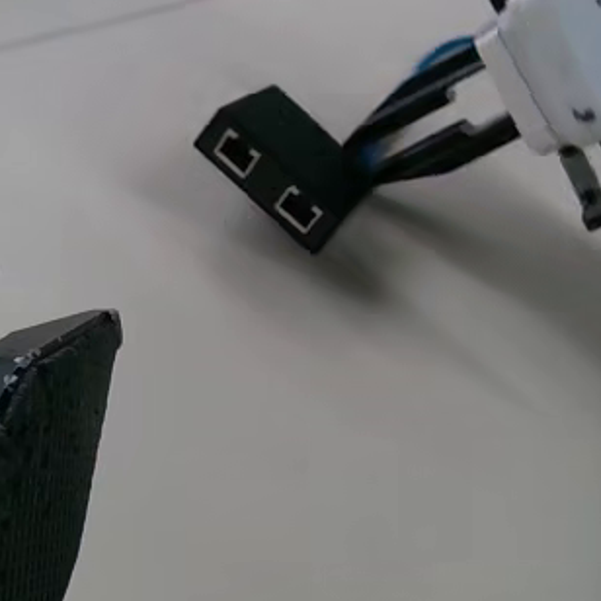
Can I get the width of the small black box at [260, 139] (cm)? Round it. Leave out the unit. 6
